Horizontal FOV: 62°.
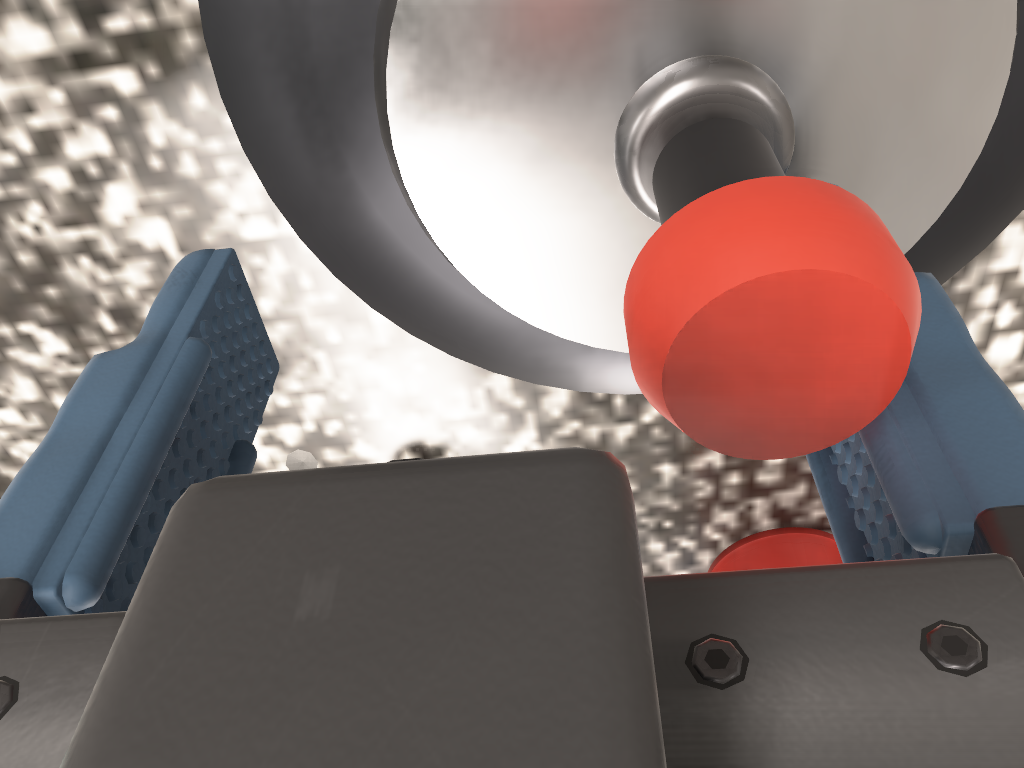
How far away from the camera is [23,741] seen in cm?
7.0

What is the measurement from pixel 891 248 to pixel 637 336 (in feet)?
0.090

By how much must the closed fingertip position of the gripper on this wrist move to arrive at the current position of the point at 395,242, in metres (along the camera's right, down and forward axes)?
(-0.026, -0.014, 0.039)

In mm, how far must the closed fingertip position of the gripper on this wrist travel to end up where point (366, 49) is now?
56

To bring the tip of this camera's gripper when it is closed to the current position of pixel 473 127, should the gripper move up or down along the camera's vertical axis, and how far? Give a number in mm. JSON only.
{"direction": "up", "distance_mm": 26}

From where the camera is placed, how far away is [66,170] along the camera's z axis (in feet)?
0.704

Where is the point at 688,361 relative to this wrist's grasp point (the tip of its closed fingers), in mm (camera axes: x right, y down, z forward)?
(19, 16, -66)

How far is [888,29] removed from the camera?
13.8 centimetres

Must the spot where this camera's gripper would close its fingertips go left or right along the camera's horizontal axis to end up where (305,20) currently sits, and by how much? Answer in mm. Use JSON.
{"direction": "left", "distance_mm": 39}

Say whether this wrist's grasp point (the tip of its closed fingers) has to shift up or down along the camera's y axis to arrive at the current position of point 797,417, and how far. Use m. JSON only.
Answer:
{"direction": "down", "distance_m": 0.022}

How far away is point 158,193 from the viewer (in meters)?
0.218

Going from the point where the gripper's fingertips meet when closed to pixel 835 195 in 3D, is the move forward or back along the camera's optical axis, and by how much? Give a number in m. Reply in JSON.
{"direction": "back", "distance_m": 0.066}

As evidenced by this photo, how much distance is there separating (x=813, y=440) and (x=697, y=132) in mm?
48

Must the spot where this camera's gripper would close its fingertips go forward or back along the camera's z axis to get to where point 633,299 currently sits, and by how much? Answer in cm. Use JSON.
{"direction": "back", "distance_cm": 6.0}

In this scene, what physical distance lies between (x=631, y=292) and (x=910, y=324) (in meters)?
0.029

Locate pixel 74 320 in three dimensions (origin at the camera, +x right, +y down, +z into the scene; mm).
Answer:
(-124, -18, 244)

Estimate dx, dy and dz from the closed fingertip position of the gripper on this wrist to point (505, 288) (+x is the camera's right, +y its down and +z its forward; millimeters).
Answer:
(-1, -1, 13)

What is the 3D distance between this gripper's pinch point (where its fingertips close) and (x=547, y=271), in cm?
1.3

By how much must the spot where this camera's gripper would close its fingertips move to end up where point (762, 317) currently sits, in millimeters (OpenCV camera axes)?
(26, 12, -70)

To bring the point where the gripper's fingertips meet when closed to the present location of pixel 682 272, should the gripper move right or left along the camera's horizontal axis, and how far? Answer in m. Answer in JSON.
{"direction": "right", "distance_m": 0.018}
